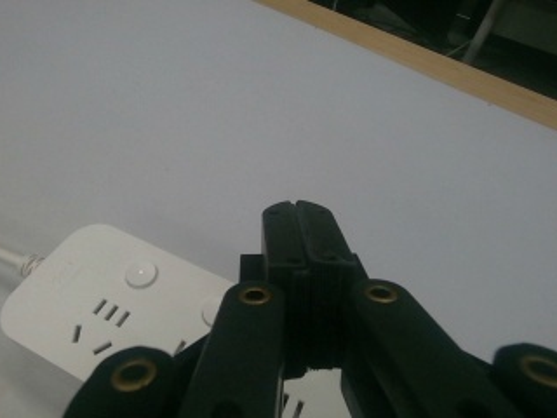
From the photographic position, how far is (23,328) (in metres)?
0.152

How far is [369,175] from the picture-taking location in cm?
28.5

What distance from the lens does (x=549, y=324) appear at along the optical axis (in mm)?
225

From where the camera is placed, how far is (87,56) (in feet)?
1.129

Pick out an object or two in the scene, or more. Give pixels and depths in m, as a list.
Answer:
- power strip [110, 309]: 0.163 m

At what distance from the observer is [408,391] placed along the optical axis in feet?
0.170

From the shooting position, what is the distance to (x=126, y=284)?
17.1 cm

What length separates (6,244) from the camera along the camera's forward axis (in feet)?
0.687

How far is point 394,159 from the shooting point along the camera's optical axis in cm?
30.0

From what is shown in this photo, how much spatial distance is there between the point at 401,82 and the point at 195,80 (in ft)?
0.646

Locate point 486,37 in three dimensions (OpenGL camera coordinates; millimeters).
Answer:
(714, 591, -1347)

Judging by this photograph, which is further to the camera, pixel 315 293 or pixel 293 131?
pixel 293 131

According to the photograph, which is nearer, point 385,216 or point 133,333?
point 133,333

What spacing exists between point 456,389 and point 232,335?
1.27 inches

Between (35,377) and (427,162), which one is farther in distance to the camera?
(427,162)

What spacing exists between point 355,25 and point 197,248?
0.366 metres

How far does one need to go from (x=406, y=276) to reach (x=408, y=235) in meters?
0.031

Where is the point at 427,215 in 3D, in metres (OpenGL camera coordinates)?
(0.101, -0.004, -0.267)
